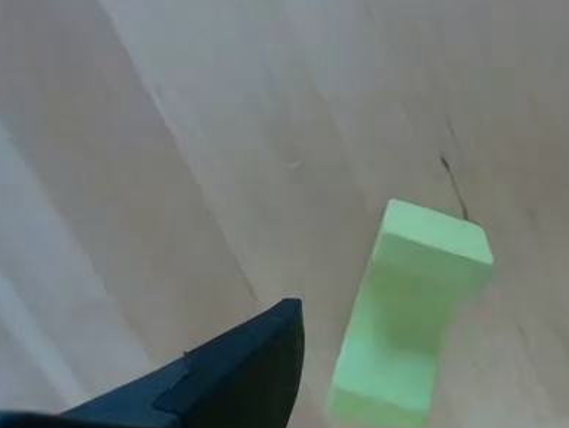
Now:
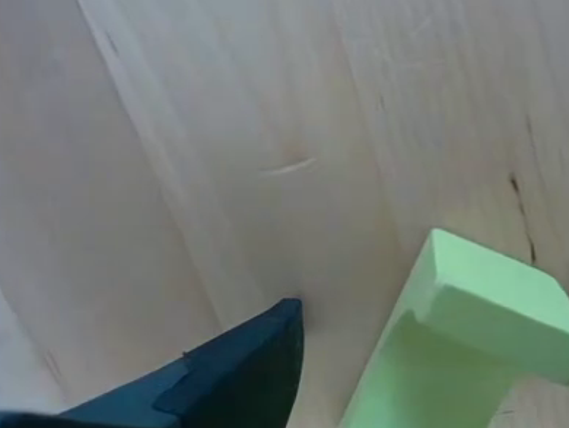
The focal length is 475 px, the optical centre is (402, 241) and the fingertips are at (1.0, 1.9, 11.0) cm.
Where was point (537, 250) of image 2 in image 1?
[467, 207]
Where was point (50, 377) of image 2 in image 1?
[132, 334]
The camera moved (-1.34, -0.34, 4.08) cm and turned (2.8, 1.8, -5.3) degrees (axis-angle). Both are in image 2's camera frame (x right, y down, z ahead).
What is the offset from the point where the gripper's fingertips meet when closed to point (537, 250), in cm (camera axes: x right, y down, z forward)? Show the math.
In image 1: (467, 207)
Lens distortion: small
With the camera's turn undone = (467, 207) rotated by (-2.8, -1.8, 5.3) degrees = (454, 236)
Shift in x = 454 - 537 = -83 px
Pixels from centre = 454 - 402 = 52 px
Depth = (focal length × move right - pixels from centre × move ahead) / shift = (475 × (-1.34) - 52 × 4.08) / (-83) = (-636.5 - 212.16) / (-83) = -848.66 / (-83) = 10.2 cm
Right of the camera = (x - centre x) × depth / focal length = (537 - 402) × 10.2 / 475 = 2.9 cm
Down from the camera = (y - centre y) × depth / focal length = (250 - 241) × 10.2 / 475 = 0.2 cm
Offset = (right, down, depth) - fingertips = (2.9, 0.2, 10.2) - (1.0, 1.9, 11.0) = (1.9, -1.7, -0.8) cm
Would closing now pinch that exact spot? no
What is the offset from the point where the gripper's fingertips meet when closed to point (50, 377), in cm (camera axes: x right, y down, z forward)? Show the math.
In image 1: (132, 334)
Lens distortion: small
With the camera's turn undone = (132, 334) rotated by (-2.8, -1.8, 5.3) degrees = (100, 333)
Shift in x = 100 - 50 = 50 px
Pixels from centre = 100 - 402 = -302 px
Depth = (focal length × move right - pixels from centre × move ahead) / shift = (475 × (-1.34) - (-302) × 4.08) / 50 = (-636.5 - (-1232.16)) / 50 = 595.66 / 50 = 11.9 cm
Right of the camera ≈ -9.0 cm
Down from the camera ≈ 3.5 cm
Offset = (right, down, depth) - fingertips = (-9.0, 3.5, 11.9) - (1.0, 1.9, 11.0) = (-10.0, 1.6, 0.9) cm
Would closing now pinch that exact spot? no
